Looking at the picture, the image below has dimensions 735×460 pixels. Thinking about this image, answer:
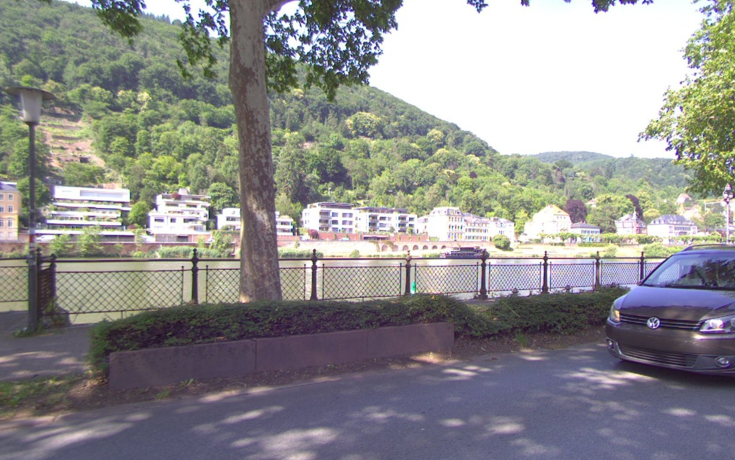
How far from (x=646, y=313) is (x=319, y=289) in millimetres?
6418

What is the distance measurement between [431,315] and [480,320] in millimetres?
866

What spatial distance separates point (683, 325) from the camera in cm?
563

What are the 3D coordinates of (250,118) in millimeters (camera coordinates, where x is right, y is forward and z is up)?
(-1853, 7403, 1685)

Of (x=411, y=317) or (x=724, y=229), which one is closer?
(x=411, y=317)

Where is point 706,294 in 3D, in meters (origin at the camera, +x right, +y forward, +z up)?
(4.14, 5.62, -0.76)

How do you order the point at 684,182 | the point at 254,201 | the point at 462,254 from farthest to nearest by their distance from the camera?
the point at 684,182 > the point at 462,254 > the point at 254,201

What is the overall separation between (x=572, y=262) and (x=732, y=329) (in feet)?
31.6

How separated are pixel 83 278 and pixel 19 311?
2091 mm

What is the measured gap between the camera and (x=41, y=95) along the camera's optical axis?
25.6 ft

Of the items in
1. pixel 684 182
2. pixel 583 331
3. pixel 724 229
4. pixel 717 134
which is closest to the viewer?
pixel 583 331

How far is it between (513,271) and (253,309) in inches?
382

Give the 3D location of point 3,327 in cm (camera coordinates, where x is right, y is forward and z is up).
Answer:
(-594, 764, -153)

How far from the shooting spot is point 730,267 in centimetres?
716

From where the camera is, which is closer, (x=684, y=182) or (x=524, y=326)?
(x=524, y=326)

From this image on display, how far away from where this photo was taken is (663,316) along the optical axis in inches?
227

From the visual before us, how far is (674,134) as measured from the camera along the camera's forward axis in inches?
982

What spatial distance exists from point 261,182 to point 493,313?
14.1ft

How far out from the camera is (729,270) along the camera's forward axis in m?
7.72

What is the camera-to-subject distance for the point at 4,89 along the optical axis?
747 cm

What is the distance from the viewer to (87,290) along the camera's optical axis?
8.31 m

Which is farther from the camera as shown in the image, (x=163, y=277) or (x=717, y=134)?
(x=717, y=134)

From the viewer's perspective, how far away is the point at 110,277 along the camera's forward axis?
8497 millimetres
